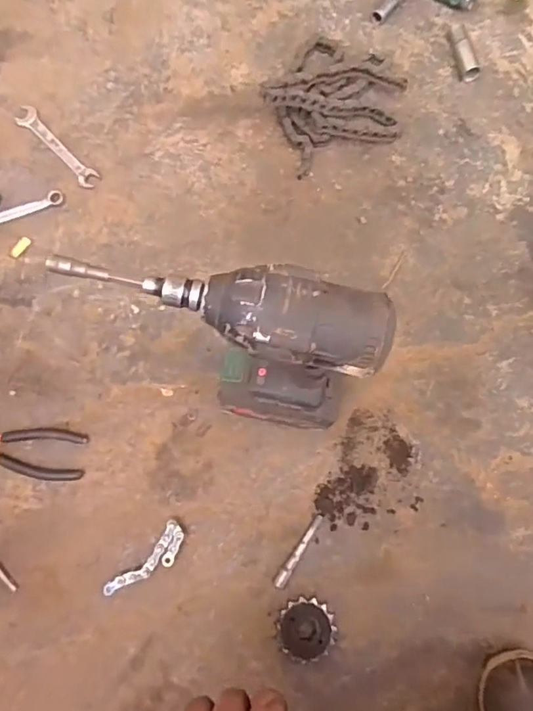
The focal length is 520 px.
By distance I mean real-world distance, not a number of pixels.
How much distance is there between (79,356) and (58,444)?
9.8 centimetres

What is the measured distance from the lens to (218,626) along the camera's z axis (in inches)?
20.47

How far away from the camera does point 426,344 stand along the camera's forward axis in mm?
604

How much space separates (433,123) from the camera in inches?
27.35

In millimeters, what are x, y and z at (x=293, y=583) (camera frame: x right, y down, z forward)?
(27, 232, 529)

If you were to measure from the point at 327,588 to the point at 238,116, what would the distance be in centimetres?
58.0

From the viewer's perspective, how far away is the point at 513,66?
725 millimetres

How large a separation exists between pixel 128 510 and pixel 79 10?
2.264 ft

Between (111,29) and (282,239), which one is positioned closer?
(282,239)

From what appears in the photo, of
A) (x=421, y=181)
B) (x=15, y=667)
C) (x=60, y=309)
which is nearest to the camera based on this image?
(x=15, y=667)

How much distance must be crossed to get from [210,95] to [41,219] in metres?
0.28

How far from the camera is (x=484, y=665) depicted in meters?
0.51

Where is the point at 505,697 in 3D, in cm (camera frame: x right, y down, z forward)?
(22.6, 32.3, 49.0)

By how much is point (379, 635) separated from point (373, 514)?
11.7 cm

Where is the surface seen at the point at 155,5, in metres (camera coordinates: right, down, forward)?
(-0.157, -0.497, 0.737)

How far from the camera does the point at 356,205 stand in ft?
2.12

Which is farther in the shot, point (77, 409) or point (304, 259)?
point (304, 259)

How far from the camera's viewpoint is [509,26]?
73.7 cm

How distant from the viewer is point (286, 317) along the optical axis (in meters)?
0.32

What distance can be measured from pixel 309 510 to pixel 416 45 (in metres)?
0.64

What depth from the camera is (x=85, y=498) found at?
0.54 metres

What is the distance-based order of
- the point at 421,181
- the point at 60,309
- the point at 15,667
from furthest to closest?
the point at 421,181
the point at 60,309
the point at 15,667

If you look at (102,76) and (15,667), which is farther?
(102,76)
